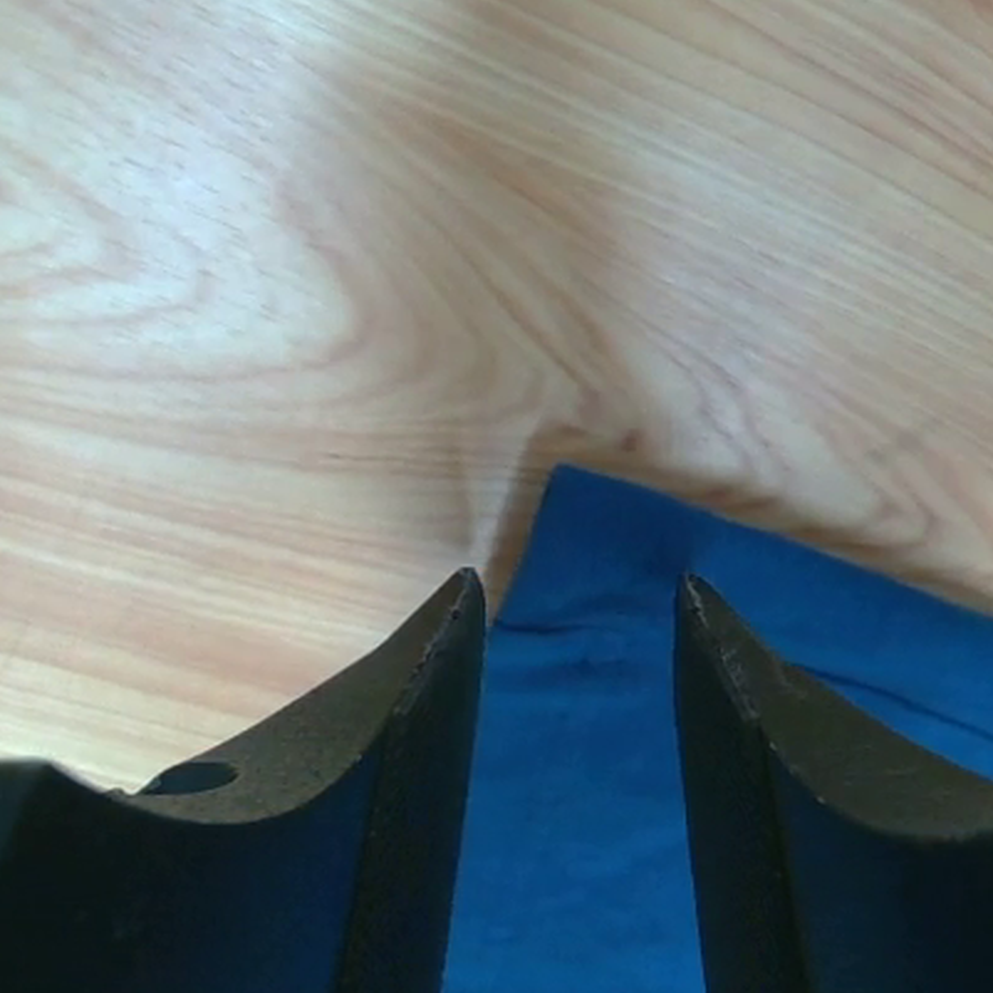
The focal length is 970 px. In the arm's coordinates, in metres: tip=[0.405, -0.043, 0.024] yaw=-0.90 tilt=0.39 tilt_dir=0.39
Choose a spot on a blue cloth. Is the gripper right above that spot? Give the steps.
Blue cloth: at (575, 939)
Spot straight below the gripper: (568, 565)
Offset right in the image ≈ 0.001 m
Offset up in the image ≈ -0.097 m
Image right, in the arm's axes = (cos(yaw), sin(yaw)) = (cos(-0.90), sin(-0.90)) = (0.622, -0.783)
Image up, in the arm's axes = (-sin(yaw), cos(yaw)) = (0.783, 0.622)
Move = offset right · image right + offset up · image up = 0.001 · (0.622, -0.783) + (-0.097) · (0.783, 0.622) = (-0.075, -0.061) m
New position = tip + move = (0.405, -0.043) + (-0.075, -0.061) = (0.330, -0.104) m
Distance to move = √((-0.075)² + (-0.061)²) = 0.097 m
Lined up (within 0.02 m)? 0.097 ≥ 0.02, so no
